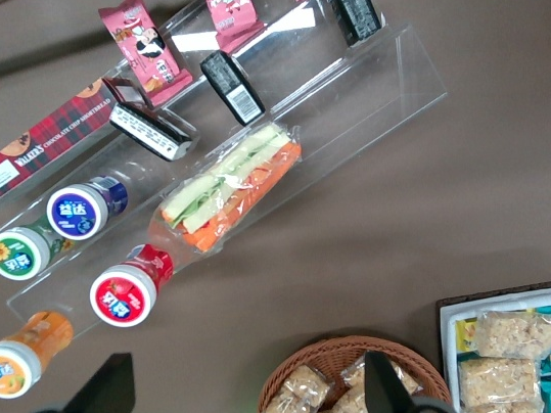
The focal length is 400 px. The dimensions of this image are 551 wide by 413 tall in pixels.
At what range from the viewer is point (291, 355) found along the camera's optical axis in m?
0.618

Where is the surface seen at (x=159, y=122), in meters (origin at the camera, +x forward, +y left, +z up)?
(0.406, 0.118, 0.086)

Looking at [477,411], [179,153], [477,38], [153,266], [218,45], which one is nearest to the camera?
[153,266]

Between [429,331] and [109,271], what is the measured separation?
482mm

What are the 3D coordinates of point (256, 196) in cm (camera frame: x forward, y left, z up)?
(34.3, 1.7, 0.8)

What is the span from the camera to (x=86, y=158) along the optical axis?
1.717ft

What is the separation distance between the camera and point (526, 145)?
52.9 cm

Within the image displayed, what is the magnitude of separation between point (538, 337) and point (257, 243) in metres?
0.408

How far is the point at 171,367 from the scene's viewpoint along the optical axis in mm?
630

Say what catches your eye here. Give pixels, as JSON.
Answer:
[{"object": "clear acrylic shelf", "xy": [339, 113]}]

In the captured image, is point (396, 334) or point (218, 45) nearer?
point (218, 45)

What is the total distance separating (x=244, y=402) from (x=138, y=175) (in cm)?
40.6

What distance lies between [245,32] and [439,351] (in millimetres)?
538

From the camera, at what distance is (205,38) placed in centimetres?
50.6

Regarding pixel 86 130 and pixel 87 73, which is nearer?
pixel 86 130

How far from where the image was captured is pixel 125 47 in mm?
450

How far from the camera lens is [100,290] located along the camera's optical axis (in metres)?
0.344

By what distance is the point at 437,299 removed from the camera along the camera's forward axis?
58.7 cm
